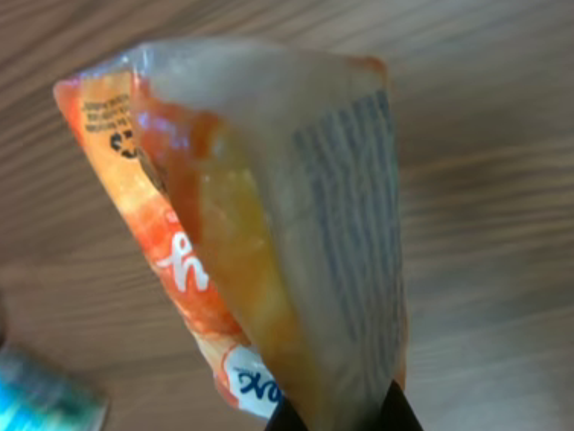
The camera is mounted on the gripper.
[INFO] range to point (x=318, y=221): 0.064m
[INFO] point (x=92, y=171)-point (x=346, y=28) closer to camera: point (x=346, y=28)
[INFO] point (x=550, y=241) camera distance: 0.216m
